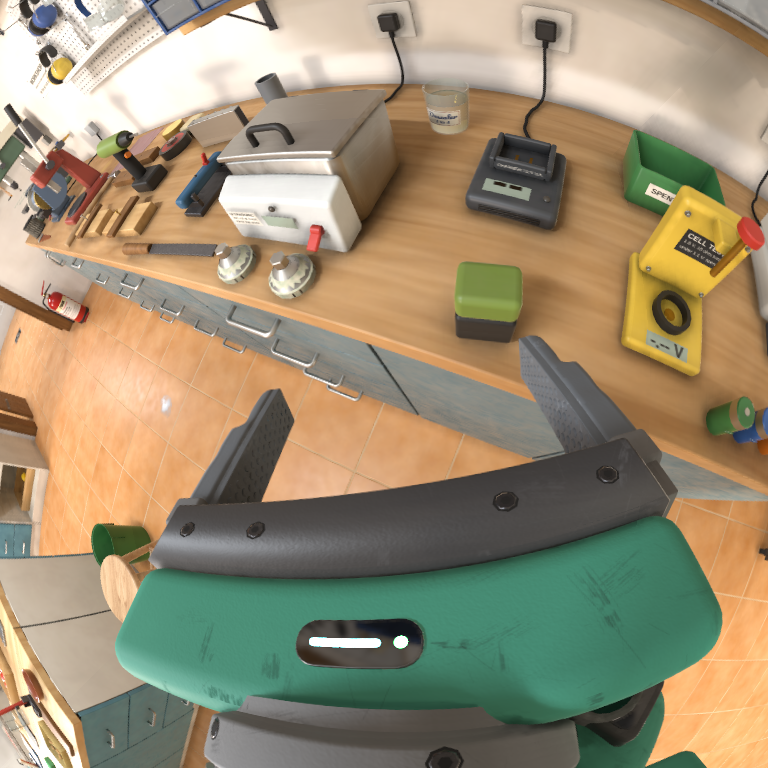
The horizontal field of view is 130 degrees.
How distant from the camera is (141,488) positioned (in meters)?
1.438

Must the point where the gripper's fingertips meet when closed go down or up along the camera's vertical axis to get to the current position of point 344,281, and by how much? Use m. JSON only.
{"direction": "up", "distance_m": 0.126}

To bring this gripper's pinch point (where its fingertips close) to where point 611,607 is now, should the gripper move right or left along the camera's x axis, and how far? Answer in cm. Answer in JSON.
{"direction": "right", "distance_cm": 2.4}

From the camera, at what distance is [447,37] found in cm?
38.1

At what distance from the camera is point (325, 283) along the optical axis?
0.410 m

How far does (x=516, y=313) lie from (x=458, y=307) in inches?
2.01

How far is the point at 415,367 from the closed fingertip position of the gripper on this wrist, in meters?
0.369

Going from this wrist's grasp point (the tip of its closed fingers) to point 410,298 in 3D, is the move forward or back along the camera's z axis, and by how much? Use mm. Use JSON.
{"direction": "forward", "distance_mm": 226}

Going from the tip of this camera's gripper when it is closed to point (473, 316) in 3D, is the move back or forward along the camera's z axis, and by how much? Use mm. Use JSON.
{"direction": "forward", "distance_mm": 141}

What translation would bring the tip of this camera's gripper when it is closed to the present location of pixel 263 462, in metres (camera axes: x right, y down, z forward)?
(-0.055, 0.032, -0.025)

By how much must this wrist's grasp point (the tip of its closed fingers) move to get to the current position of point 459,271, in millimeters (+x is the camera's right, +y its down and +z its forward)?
(60, -98, 130)

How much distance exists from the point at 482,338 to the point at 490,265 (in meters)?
0.085

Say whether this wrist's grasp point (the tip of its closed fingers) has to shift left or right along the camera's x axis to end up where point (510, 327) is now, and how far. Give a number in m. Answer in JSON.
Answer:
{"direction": "right", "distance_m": 0.111}

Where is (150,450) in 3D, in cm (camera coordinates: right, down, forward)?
(-123.8, 35.3, 147.9)

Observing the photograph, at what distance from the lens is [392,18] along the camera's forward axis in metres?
0.348

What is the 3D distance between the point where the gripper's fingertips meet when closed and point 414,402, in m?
0.722

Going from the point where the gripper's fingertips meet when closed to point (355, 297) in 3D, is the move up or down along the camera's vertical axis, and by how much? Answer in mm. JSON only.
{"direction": "up", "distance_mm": 102}

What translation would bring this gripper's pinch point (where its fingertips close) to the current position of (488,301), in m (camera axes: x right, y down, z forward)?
(0.080, -0.068, 0.116)

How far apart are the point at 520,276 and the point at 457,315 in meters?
0.070

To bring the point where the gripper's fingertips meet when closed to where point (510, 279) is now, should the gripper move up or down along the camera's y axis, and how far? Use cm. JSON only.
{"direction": "up", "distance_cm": 8.9}
